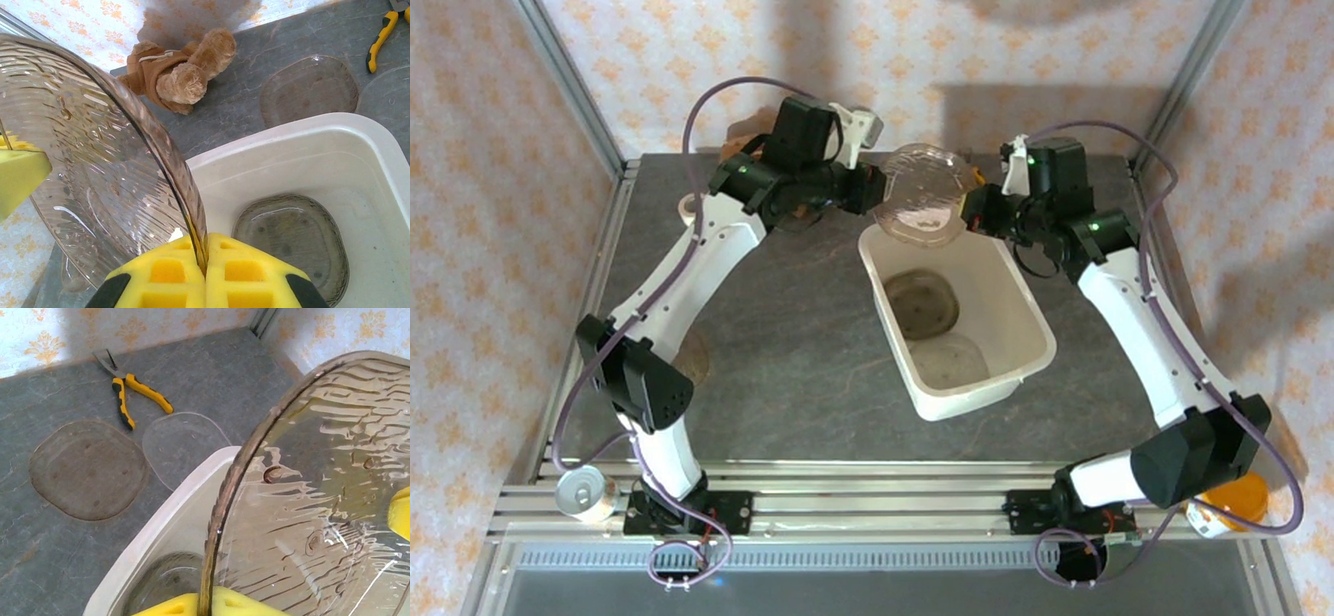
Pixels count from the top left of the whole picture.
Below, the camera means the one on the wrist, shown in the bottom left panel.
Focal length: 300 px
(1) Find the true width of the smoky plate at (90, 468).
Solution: 5.8 inches
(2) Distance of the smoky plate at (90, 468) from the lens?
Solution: 16.6 inches
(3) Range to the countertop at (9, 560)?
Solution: 13.5 inches
